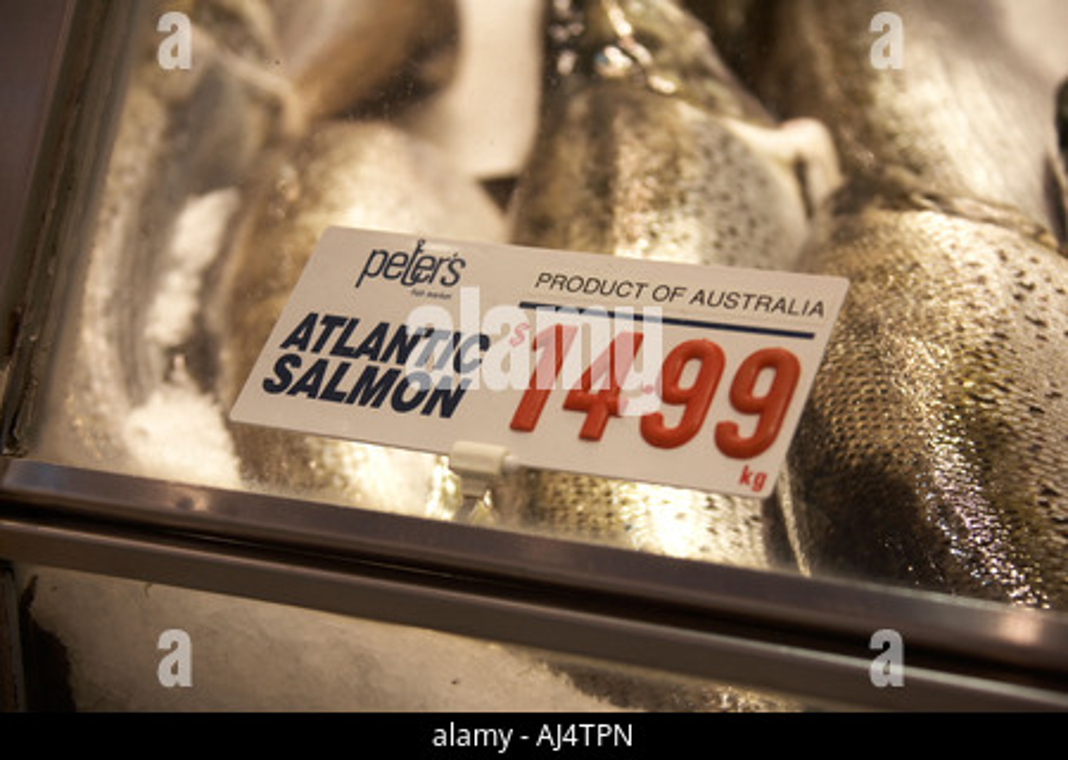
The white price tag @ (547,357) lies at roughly 465 millimetres from the camera.
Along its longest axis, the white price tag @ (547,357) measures 140 millimetres.
